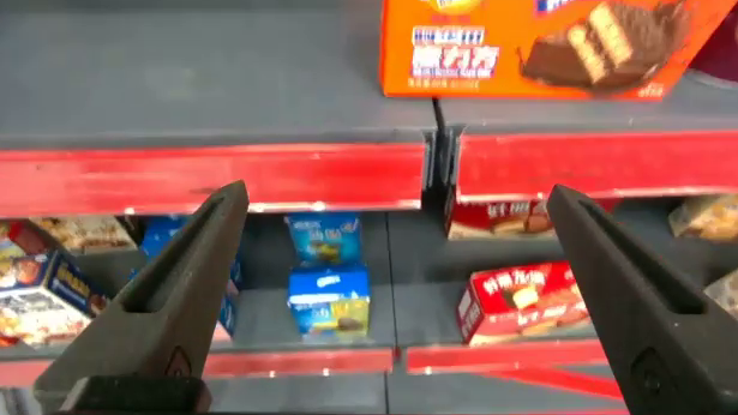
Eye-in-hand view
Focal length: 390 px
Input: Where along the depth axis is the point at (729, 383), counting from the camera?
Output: 6.4 cm
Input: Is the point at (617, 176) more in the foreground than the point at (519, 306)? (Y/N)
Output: Y
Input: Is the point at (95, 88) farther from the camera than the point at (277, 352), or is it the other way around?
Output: The point at (277, 352)
